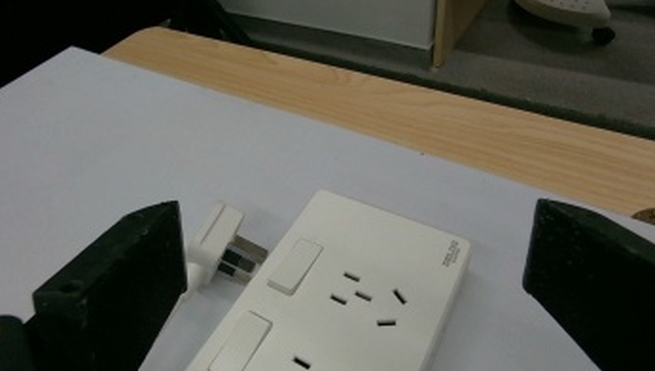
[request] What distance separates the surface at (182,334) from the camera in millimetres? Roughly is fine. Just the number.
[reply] 204
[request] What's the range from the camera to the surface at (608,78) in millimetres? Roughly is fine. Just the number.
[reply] 1304
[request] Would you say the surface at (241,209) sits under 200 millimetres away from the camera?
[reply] No
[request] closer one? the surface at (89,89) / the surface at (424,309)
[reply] surface at (424,309)
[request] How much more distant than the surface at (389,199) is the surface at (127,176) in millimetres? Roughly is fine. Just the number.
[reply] 38
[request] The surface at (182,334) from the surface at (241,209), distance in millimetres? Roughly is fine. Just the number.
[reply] 83
